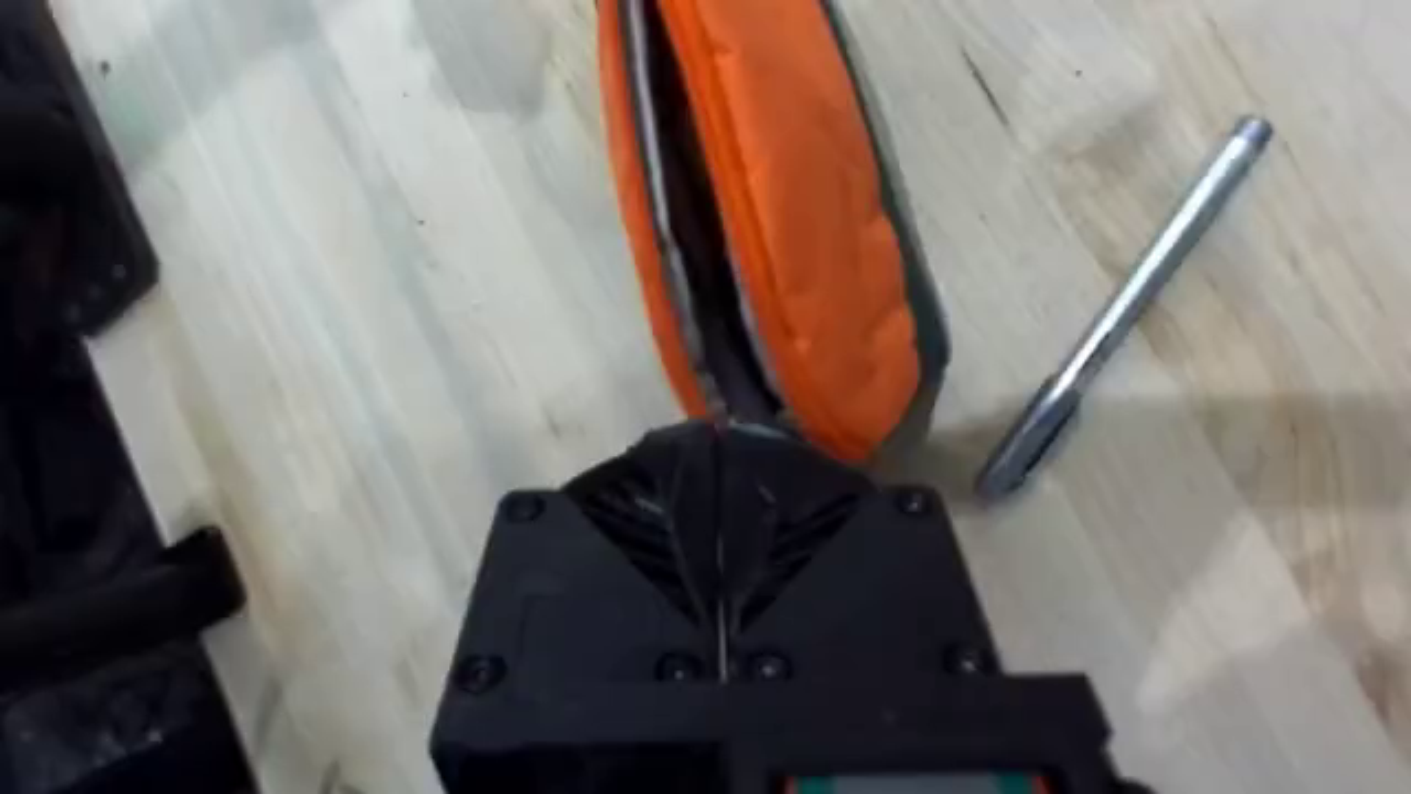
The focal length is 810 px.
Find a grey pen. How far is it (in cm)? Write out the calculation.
Location: (1125, 309)
Opposite edges: (987, 499), (1260, 119)
Apparent size = √((1260 - 987)² + (499 - 119)²) = 468 px
True size ≈ 14.3 cm
Distance = focal length · true size / apparent size = 810 · 14.3 / 468 = 24.8 cm
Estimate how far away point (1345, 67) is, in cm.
24.4
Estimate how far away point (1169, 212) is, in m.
0.260
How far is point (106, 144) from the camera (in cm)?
43.3
